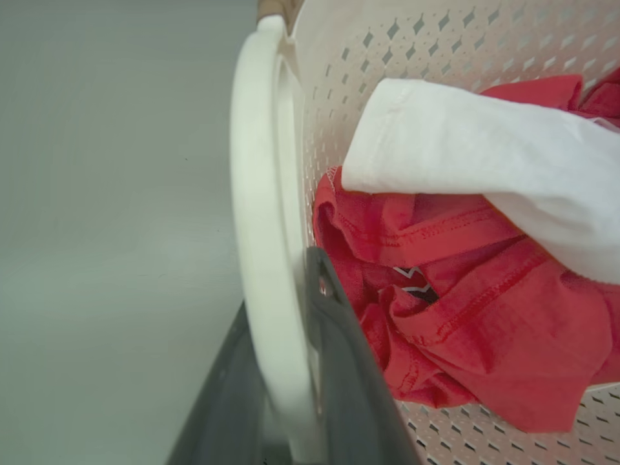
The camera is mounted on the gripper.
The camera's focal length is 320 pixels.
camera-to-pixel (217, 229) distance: 0.367 m
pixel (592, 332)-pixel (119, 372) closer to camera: pixel (592, 332)
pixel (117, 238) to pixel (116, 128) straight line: 0.134 m
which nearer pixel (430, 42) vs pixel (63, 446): pixel (430, 42)
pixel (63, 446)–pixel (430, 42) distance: 0.497 m
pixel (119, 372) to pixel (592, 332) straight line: 0.409 m
